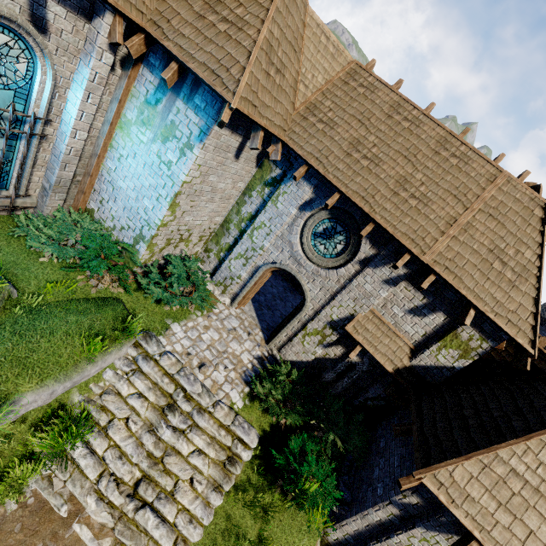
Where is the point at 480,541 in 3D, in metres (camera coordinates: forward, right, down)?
(5.22, 3.97, 5.13)

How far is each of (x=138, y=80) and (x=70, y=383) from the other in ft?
24.9

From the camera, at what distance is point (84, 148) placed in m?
7.77

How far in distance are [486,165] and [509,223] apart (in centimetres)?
186

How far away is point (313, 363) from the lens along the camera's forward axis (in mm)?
9906

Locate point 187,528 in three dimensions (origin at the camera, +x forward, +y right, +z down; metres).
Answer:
(6.29, -1.98, 5.89)

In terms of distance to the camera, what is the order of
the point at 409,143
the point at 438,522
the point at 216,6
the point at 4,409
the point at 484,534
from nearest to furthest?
the point at 4,409 < the point at 484,534 < the point at 438,522 < the point at 216,6 < the point at 409,143

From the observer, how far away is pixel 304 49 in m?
8.26

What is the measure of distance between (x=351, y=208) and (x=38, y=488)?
10.1 metres

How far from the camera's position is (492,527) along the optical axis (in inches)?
208

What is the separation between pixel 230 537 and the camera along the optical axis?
6637 millimetres

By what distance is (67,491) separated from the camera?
19.5 feet

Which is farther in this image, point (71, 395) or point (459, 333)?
point (459, 333)

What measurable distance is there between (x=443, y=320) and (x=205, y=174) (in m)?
8.01

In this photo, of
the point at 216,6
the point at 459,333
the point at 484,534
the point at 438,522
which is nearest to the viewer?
the point at 484,534

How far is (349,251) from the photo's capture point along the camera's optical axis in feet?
28.6

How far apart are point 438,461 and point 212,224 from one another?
30.1 ft

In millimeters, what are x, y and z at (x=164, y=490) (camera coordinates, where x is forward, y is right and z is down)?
(6496, -2588, 5166)

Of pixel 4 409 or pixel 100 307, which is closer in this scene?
pixel 4 409

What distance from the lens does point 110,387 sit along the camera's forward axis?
7074mm

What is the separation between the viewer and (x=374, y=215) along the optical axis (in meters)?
7.70

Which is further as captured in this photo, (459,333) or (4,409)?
(459,333)

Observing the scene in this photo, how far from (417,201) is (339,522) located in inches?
351
